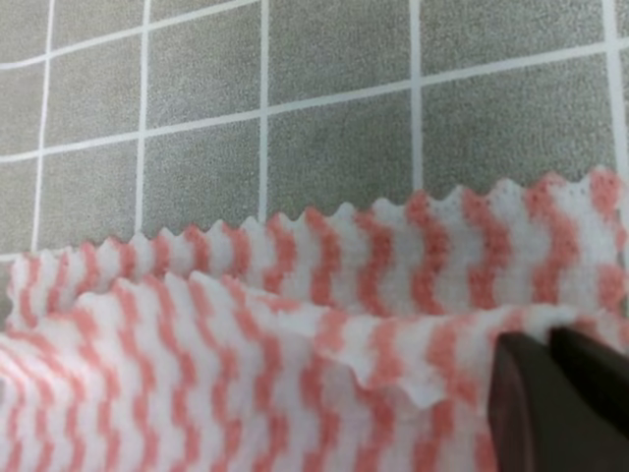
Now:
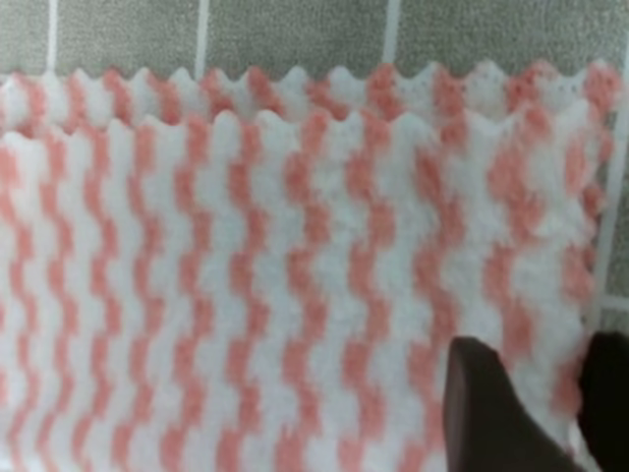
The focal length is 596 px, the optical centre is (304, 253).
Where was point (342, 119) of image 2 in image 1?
[389, 239]
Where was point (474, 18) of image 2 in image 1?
[484, 152]
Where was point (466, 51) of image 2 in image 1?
[482, 178]
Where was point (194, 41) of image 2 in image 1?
[257, 199]
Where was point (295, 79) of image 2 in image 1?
[344, 212]
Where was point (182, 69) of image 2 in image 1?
[249, 217]
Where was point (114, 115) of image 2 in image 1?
[191, 265]
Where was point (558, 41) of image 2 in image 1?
[558, 160]
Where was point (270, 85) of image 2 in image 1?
[324, 219]
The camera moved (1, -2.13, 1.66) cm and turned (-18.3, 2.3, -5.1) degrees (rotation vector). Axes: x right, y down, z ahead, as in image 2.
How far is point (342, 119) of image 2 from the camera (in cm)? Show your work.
Same point in image 1: (389, 239)
Lens distortion: small
Corrected for the turn = (389, 239) rotated by (18.3, -2.3, 5.1) degrees = (379, 48)
Shift in y = 48 - 119 = -71 px
Pixels from centre = 48 - 253 = -205 px
Depth = (focal length · move down - pixels from centre · move ahead) / shift = (596 · (-2.13) - (-205) · 1.66) / (-71) = (-1269.48 - (-340.3)) / (-71) = -929.18 / (-71) = 13.1 cm
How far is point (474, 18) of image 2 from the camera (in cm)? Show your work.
Same point in image 1: (484, 152)
Lens distortion: small
Corrected for the turn = (484, 152) rotated by (18.3, -2.3, 5.1) degrees = (494, -42)
Shift in y = -42 - 18 = -60 px
Pixels from centre = -42 - 253 = -295 px
Depth = (focal length · move down - pixels from centre · move ahead) / shift = (596 · (-2.13) - (-295) · 1.66) / (-60) = (-1269.48 - (-489.7)) / (-60) = -779.78 / (-60) = 13.0 cm
